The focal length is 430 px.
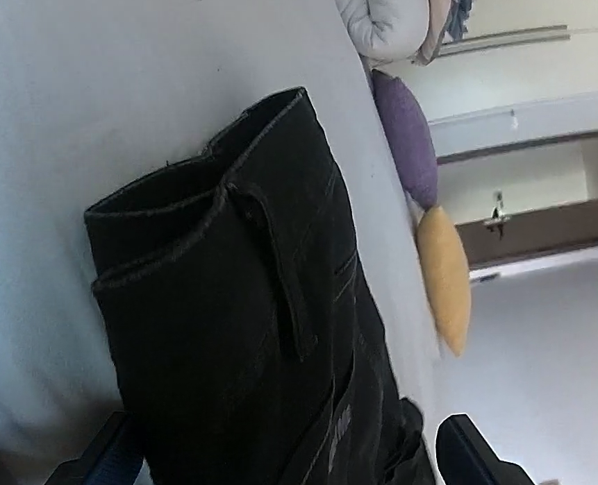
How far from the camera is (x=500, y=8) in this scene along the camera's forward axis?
7.155 ft

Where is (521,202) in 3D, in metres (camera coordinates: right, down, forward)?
(1.781, -0.371, 3.145)

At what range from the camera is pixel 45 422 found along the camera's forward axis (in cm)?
9.1

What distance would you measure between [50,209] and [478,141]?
335.9cm

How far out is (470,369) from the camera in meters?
2.346

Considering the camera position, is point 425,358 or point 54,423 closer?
point 54,423

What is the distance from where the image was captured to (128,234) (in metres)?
0.114

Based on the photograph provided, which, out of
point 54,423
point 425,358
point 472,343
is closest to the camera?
point 54,423

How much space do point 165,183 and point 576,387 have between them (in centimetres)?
244.7

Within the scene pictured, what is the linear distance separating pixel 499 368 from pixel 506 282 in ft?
3.641

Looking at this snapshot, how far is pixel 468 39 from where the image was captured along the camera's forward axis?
2307mm

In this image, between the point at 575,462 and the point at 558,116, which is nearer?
the point at 575,462

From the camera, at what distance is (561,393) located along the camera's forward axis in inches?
74.17

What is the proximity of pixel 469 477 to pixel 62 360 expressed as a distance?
0.109 metres

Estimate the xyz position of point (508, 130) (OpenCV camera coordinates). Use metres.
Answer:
(1.578, -0.899, 2.942)

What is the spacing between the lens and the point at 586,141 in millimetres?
2832

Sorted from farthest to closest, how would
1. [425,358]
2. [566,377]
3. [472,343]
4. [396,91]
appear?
[472,343], [566,377], [396,91], [425,358]

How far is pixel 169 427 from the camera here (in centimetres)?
10.6

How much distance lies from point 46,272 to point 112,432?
0.047 metres

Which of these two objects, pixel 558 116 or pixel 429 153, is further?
pixel 558 116

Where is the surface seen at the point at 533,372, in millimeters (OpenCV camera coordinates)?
(1347, 697, 2113)

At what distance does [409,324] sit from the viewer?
0.726 metres

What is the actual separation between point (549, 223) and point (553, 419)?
1402 mm
